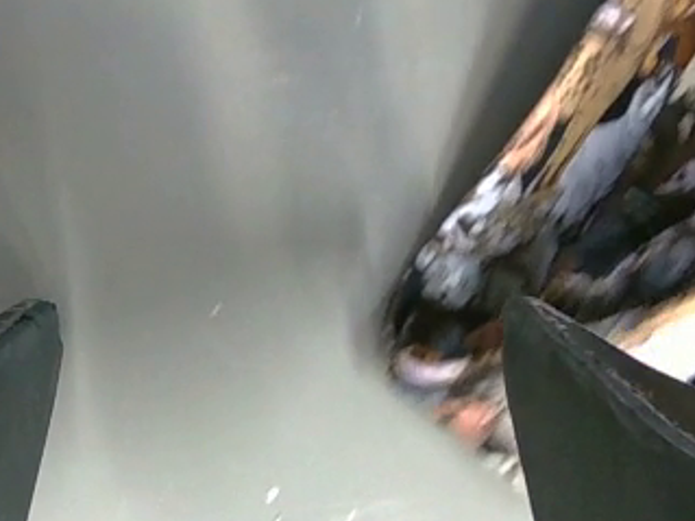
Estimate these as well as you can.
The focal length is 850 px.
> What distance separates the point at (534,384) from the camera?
The point at (534,384) sits about 5.3 inches away.
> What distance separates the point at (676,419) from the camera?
The point at (676,419) sits about 3.7 inches away.
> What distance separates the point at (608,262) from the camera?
The point at (608,262) sits about 7.3 inches away.
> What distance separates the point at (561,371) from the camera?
The point at (561,371) sits about 4.8 inches away.
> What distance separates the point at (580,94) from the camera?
The point at (580,94) sits about 6.9 inches away.
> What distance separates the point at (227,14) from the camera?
The point at (227,14) sits about 5.8 inches away.
